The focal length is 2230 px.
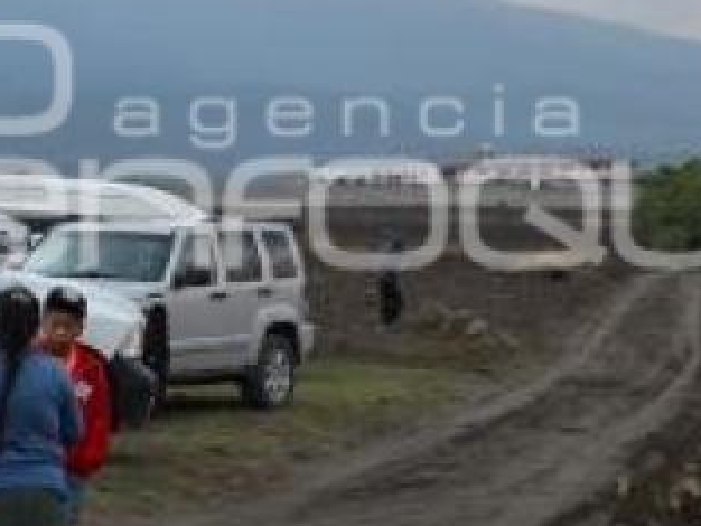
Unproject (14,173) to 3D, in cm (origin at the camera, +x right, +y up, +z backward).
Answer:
(-575, 153, -3791)

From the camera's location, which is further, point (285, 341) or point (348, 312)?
point (348, 312)

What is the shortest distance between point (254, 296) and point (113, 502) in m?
7.09

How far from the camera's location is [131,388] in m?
12.6

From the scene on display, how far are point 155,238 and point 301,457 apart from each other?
3286 mm

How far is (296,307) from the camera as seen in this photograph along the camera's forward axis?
23.1 m

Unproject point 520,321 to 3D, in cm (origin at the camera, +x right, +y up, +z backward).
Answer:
(331, -113, -4410)

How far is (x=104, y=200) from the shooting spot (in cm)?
3402

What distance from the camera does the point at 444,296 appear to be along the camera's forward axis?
165 ft

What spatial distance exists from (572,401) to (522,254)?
5129 cm

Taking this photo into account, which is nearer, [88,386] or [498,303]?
[88,386]

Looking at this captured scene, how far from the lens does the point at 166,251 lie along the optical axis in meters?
21.1

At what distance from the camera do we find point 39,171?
4036 centimetres

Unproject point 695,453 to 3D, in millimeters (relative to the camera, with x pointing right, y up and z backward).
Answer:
(3050, -1682, -20243)

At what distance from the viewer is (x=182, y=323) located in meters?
21.0

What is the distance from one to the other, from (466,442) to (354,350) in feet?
43.6

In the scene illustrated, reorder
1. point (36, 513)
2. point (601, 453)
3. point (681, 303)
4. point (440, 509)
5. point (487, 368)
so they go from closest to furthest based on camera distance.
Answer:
1. point (36, 513)
2. point (440, 509)
3. point (601, 453)
4. point (487, 368)
5. point (681, 303)

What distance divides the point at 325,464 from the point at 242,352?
3.63 metres

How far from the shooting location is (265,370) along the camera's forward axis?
2230cm

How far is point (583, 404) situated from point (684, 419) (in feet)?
7.10

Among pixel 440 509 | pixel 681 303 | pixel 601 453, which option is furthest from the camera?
pixel 681 303

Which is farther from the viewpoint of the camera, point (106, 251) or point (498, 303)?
point (498, 303)

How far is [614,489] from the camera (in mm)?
17032
